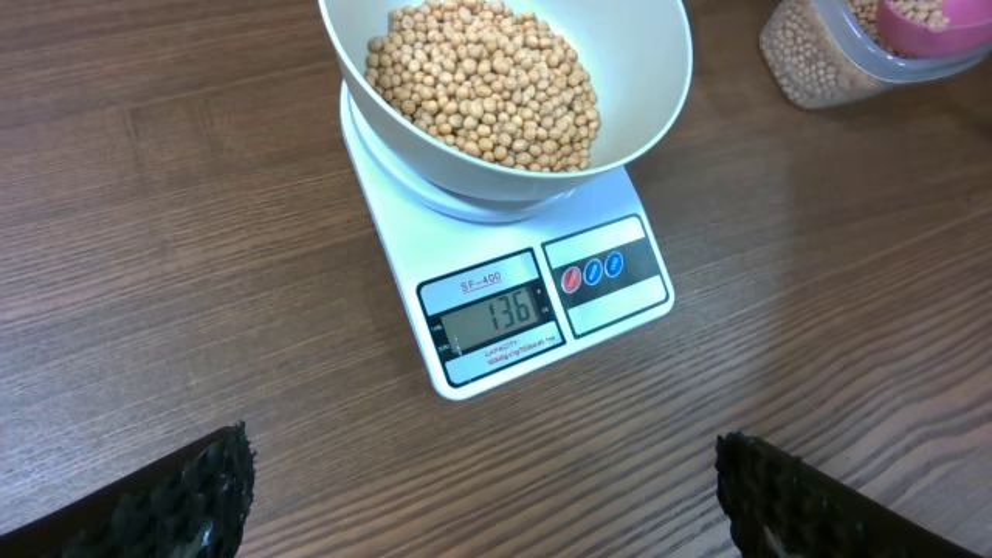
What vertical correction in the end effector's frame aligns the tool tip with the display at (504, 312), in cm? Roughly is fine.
The gripper's vertical error to the display at (504, 312), expressed in its own frame, is 6 cm down.
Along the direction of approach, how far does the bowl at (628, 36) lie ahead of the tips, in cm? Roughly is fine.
About 22 cm.
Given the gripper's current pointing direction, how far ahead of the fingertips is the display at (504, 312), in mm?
159 mm.
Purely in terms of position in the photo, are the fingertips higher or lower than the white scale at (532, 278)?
In the photo, the fingertips appear lower than the white scale at (532, 278).
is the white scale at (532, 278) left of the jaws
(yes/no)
no
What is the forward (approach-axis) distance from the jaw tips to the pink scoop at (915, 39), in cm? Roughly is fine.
Looks like 28 cm.
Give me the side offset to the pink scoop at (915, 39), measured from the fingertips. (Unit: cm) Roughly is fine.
Best guess: 27 cm to the right.
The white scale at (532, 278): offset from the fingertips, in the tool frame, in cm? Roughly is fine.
The fingertips will meet the white scale at (532, 278) after a gripper-frame move of 2 cm to the right, 5 cm down and 17 cm forward.
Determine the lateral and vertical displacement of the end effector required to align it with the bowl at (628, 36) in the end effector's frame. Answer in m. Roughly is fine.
Aligning the claw with the bowl at (628, 36) in the tool frame takes 0.07 m to the right and 0.07 m up.
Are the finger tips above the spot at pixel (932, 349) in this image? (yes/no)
No.
